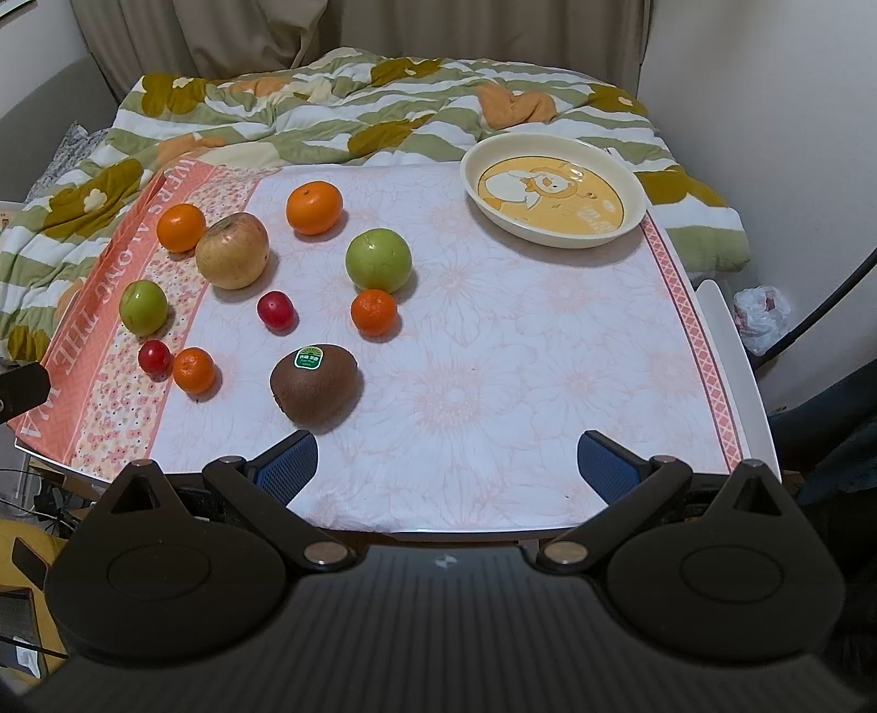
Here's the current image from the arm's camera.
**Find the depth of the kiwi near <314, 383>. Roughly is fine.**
The kiwi near <314, 383> sits about 26 cm away.

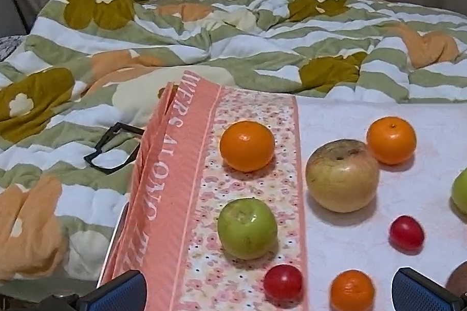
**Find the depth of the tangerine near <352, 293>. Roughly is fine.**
The tangerine near <352, 293> sits about 29 cm away.

